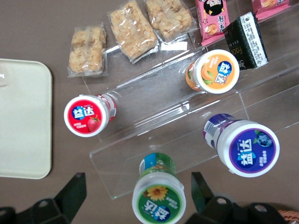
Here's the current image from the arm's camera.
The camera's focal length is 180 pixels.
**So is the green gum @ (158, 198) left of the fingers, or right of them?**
For the green gum @ (158, 198), it's right.

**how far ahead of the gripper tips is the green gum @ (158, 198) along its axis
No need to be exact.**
Close to 2 centimetres.

